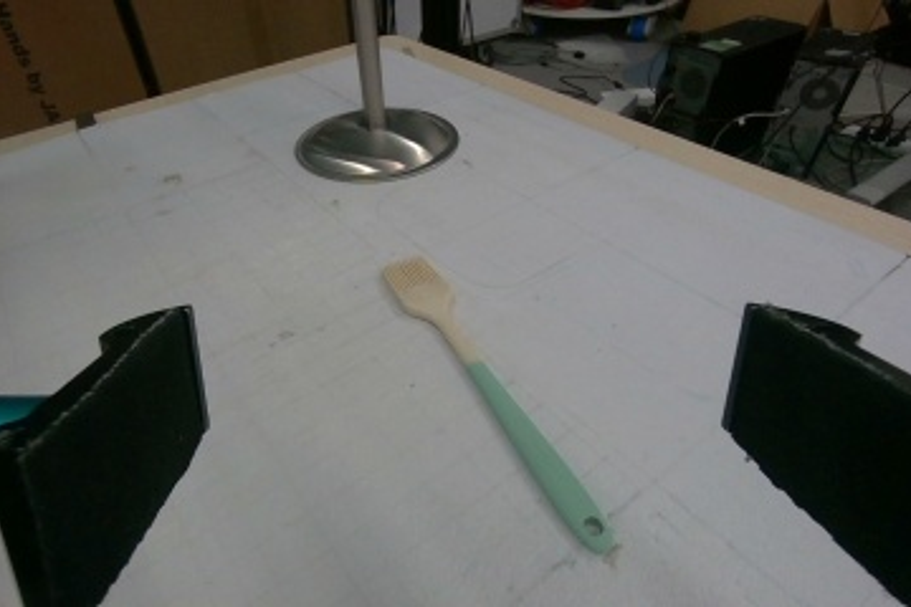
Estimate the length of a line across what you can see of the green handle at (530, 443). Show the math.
True size ≈ 10.7 cm
Edge pixels: (473, 363), (607, 551)
Apparent size = √((607 - 473)² + (551 - 363)²) = 231 px
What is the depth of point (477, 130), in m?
0.510
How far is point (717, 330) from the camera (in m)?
0.301
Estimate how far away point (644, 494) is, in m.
0.232
